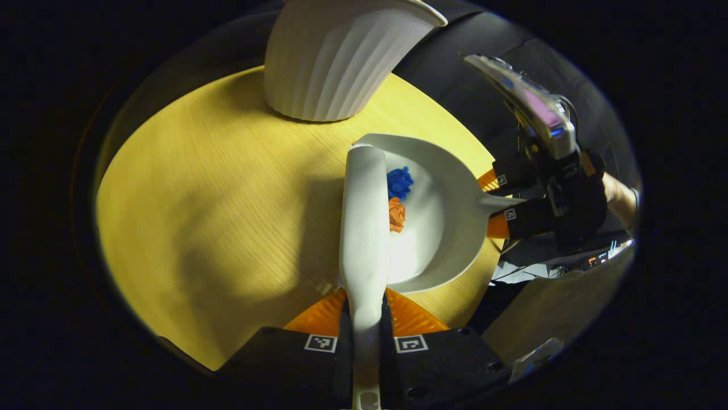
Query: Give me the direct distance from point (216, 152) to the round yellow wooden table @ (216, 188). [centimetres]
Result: Around 5.4 cm.
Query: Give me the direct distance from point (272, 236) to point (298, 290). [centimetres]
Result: Around 6.3 cm.
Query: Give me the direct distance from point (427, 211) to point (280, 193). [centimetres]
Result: Around 16.6 cm.
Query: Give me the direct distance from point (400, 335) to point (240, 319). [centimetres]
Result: Around 15.4 cm.
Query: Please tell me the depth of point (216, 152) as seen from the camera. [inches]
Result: Estimated at 6.0 in.
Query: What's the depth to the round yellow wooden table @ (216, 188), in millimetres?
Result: Roughly 145 mm.
